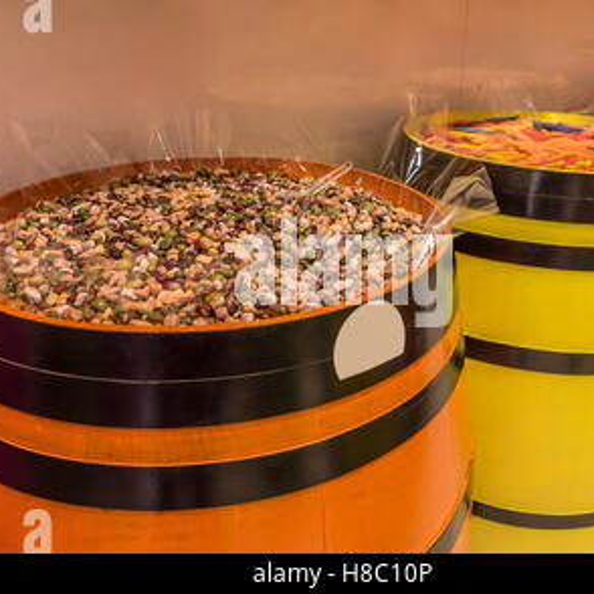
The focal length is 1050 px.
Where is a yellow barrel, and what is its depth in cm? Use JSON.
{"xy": [576, 348], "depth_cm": 176.6}
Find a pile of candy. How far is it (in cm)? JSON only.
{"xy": [172, 247], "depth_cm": 135.2}
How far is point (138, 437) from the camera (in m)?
1.122
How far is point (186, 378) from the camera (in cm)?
111.5
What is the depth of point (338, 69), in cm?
209.2
